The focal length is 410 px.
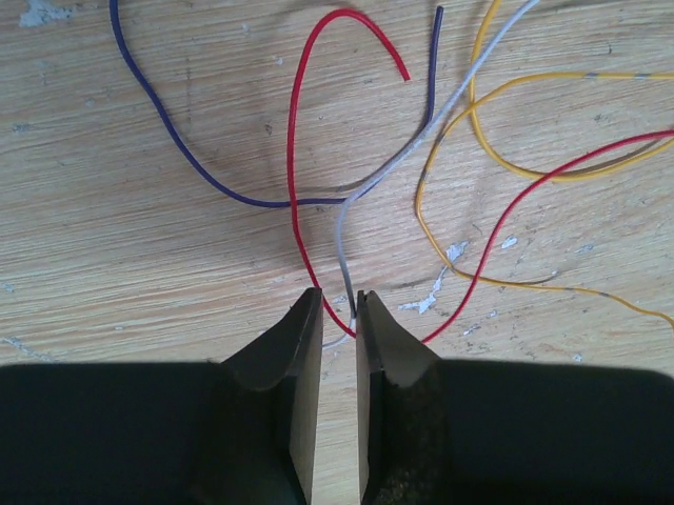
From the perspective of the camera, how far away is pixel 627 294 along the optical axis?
20.6 cm

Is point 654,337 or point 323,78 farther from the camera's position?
point 654,337

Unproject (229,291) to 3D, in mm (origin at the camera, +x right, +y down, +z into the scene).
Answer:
(-42, 16, 163)

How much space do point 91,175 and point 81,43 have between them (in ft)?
0.125

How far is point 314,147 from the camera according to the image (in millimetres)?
135

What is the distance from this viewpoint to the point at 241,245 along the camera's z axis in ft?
0.498

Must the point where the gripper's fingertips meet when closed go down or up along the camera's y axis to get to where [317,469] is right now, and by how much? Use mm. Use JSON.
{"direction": "down", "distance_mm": 116}

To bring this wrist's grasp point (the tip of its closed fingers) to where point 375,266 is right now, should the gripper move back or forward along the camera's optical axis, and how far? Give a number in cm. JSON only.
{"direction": "forward", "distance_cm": 1.8}

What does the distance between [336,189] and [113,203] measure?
7.4 centimetres

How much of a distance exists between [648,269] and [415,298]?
4.68 inches

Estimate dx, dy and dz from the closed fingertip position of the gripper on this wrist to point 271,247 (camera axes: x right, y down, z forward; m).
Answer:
(-0.018, -0.020, 0.005)

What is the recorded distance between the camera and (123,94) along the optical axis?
0.383 ft

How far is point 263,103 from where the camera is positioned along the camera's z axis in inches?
4.91

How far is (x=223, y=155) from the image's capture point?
0.432 feet

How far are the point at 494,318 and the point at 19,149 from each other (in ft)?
0.647

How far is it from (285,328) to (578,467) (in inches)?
3.12

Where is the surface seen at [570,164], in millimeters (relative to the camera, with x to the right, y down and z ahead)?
(88, -33, 153)

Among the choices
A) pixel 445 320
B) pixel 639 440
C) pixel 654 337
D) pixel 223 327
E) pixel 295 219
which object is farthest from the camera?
pixel 654 337

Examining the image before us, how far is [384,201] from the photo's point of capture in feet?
0.497

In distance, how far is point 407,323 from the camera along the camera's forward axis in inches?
7.51

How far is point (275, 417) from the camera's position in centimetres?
5.2

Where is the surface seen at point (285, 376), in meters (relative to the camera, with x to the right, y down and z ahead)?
(-0.009, 0.021, 0.071)

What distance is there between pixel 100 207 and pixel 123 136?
2.7 cm

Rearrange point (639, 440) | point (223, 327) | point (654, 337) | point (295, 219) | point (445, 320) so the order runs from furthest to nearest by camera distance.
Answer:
point (654, 337) → point (445, 320) → point (223, 327) → point (295, 219) → point (639, 440)

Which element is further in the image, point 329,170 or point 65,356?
point 65,356

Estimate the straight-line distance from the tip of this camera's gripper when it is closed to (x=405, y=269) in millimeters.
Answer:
43
